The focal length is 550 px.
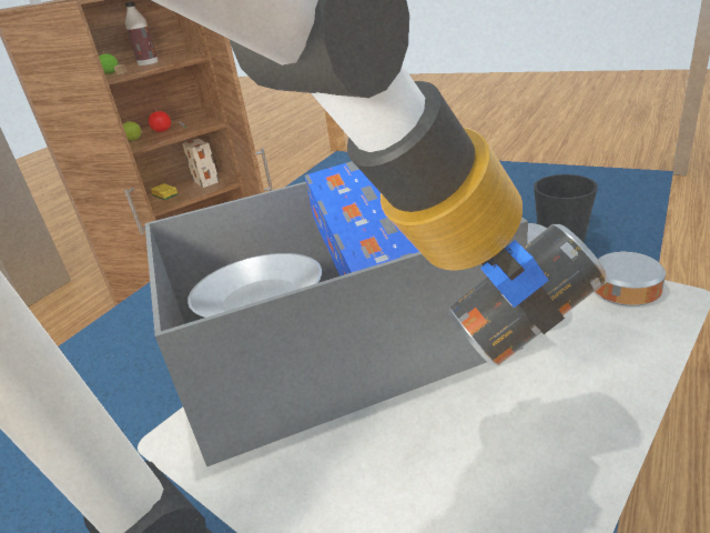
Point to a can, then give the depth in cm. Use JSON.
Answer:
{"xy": [511, 324], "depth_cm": 45.3}

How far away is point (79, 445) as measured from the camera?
0.329m

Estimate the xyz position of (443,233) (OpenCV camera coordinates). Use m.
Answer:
(0.057, -0.021, 0.357)

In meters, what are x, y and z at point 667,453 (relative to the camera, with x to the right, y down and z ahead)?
(0.774, 0.463, 1.368)

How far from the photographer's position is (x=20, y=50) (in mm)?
1504

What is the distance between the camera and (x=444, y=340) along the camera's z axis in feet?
1.984

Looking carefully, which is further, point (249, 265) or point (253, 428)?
point (249, 265)

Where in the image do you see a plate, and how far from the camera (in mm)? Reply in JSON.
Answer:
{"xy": [252, 282], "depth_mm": 663}

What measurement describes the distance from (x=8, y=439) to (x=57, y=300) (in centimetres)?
199.9

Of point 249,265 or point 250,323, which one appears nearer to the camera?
point 250,323

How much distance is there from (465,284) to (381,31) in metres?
0.348

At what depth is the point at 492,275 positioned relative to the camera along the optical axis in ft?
1.248

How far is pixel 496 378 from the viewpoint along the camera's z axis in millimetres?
621

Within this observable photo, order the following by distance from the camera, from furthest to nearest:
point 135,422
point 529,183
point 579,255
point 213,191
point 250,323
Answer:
point 213,191
point 529,183
point 135,422
point 250,323
point 579,255

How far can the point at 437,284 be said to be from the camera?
0.566 metres

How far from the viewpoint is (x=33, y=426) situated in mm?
308

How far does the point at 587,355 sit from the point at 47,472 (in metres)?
0.543

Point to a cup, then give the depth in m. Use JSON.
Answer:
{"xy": [565, 208], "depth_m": 0.753}

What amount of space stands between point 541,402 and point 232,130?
1582mm

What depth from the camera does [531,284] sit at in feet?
1.269
